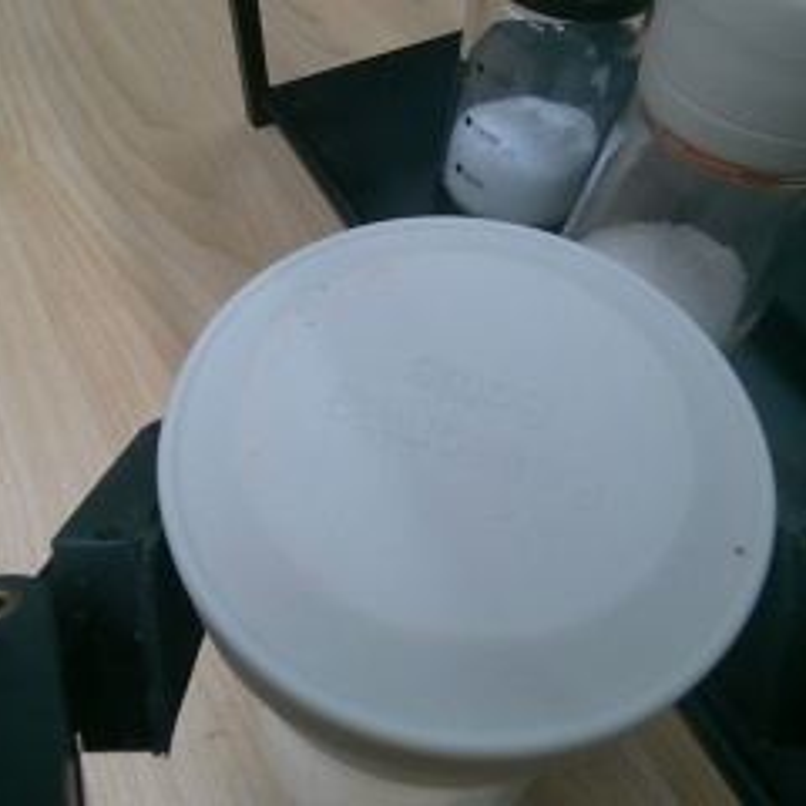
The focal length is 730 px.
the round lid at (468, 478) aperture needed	6 cm
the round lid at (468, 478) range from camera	7 cm
